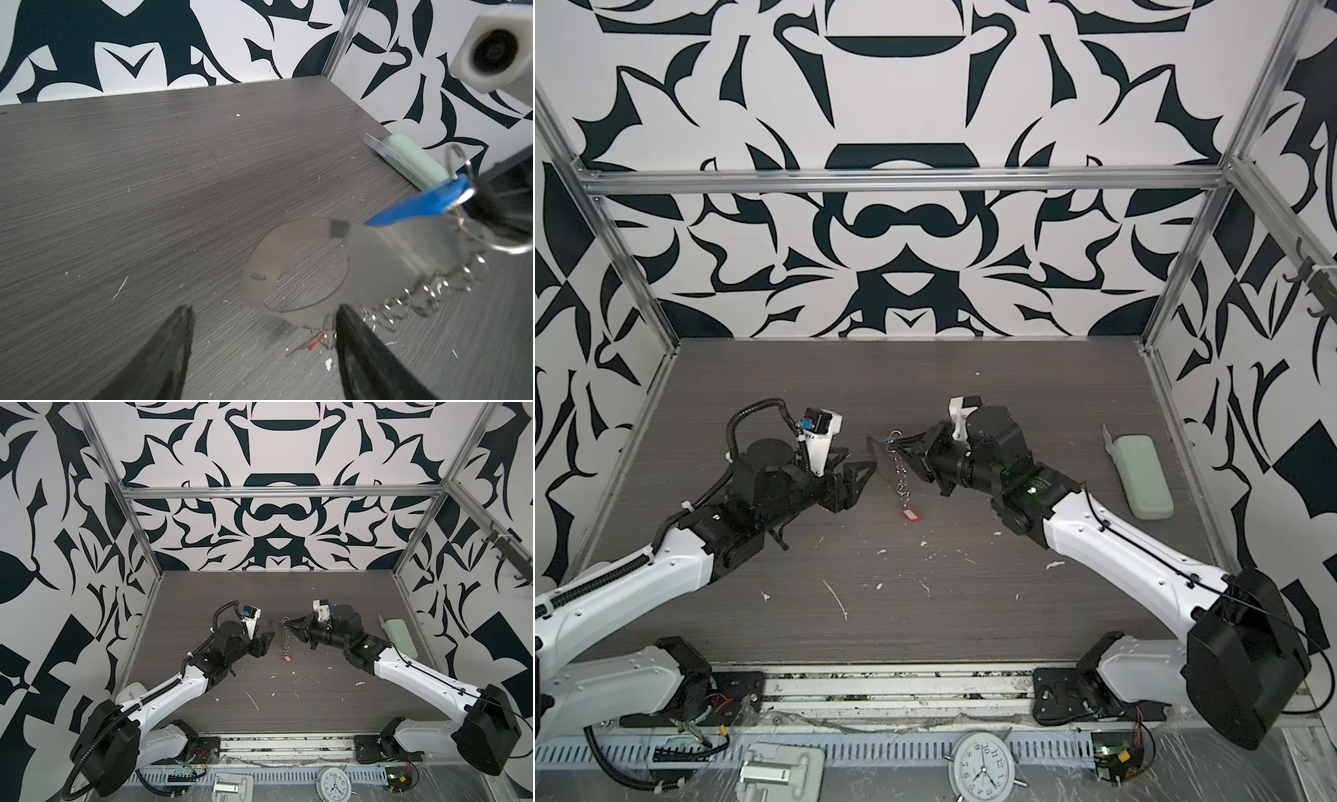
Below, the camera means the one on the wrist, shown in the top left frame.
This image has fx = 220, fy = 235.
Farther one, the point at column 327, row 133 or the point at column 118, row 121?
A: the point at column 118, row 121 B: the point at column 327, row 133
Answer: B: the point at column 327, row 133
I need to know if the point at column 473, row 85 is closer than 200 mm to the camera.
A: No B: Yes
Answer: B: Yes
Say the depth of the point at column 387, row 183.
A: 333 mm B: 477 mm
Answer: B: 477 mm
